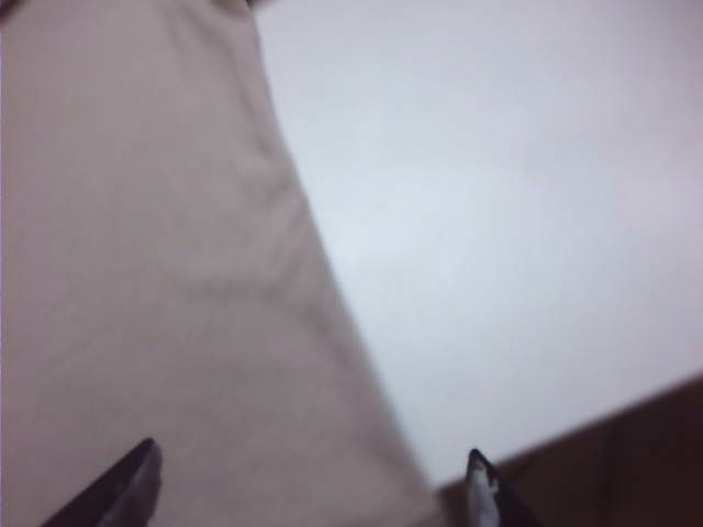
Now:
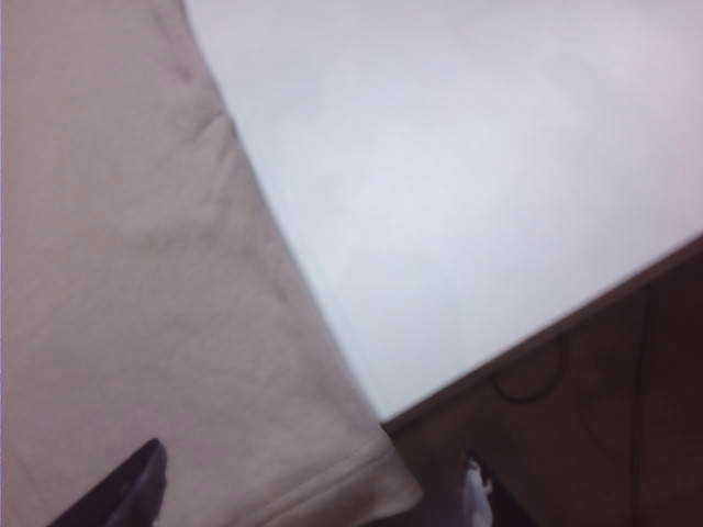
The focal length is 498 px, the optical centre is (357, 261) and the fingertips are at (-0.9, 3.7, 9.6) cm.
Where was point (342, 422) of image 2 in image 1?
[393, 484]
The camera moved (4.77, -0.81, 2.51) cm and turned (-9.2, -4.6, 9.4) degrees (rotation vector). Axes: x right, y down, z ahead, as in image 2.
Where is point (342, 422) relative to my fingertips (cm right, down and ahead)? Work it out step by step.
In image 1: (393, 484)
Lens distortion: small
Corrected for the turn = (393, 484) rotated by (9.2, 4.6, -9.4) degrees = (458, 384)
Disparity in x = 458 - 342 = 116 px
Pixels from centre = 458 - 357 = 101 px
Depth = (focal length · move right - pixels from centre · move ahead) / disparity = (498 · 4.77 - 101 · 2.51) / 116 = (2375.46 - 253.51) / 116 = 2121.95 / 116 = 18.3 cm
Right of the camera = (x - centre x) · depth / focal length = (342 - 357) · 18.3 / 498 = -0.6 cm
Down from the camera = (y - centre y) · depth / focal length = (422 - 261) · 18.3 / 498 = 5.9 cm
From the fingertips = (right, down, depth) - fingertips = (-0.6, 5.9, 18.3) - (-0.9, 3.7, 9.6) = (0.3, 2.2, 8.7) cm
Between the fingers? no
